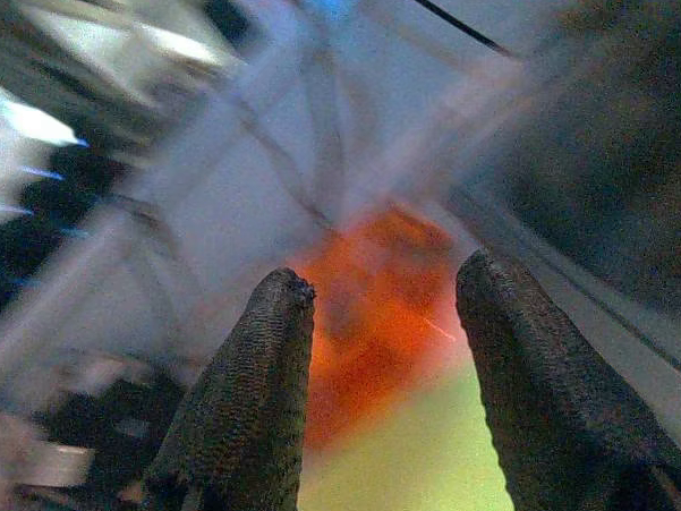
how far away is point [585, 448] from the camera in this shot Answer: The depth is 5.6 centimetres.
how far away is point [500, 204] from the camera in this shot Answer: The depth is 33.9 centimetres.
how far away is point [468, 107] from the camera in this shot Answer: The depth is 48.1 centimetres.
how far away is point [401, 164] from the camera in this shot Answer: The depth is 50.5 centimetres.
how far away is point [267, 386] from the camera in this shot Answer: The depth is 6.8 centimetres.
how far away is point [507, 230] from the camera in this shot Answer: The depth is 30.6 centimetres.
